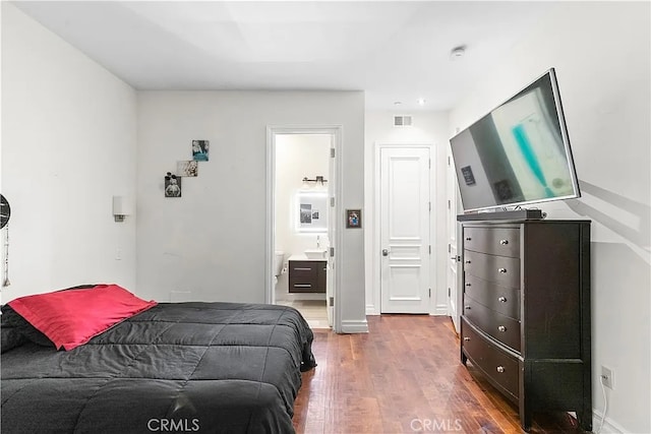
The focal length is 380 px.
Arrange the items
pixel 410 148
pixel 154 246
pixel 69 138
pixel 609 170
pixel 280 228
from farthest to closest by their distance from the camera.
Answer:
1. pixel 280 228
2. pixel 410 148
3. pixel 154 246
4. pixel 69 138
5. pixel 609 170

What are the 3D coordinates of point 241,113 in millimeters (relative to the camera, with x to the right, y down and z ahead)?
(-926, -1144, 4215)

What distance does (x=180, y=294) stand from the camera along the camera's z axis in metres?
4.22

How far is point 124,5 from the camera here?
2541 mm

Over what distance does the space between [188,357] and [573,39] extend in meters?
2.89

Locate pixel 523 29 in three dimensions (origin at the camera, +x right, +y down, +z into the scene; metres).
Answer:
(1.46, -1.38, 2.82)

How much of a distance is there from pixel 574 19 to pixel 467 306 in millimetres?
2075

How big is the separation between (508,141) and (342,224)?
207cm

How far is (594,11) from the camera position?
216cm

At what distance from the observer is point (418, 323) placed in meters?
4.55

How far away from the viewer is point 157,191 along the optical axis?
423cm

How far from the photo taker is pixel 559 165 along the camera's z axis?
6.66ft

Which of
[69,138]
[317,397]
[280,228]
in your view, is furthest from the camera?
[280,228]

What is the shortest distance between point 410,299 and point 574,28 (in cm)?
349

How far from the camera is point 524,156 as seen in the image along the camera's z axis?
2.31 m

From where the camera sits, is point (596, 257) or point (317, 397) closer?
point (596, 257)

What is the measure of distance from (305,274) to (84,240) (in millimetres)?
2965

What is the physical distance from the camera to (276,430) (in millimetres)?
1505

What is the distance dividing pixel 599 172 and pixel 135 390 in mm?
2571

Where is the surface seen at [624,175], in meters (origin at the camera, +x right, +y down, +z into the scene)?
(1.54, -0.21, 1.97)

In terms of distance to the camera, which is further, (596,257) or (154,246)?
(154,246)

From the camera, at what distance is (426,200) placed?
499 centimetres

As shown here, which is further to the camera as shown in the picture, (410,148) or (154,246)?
(410,148)
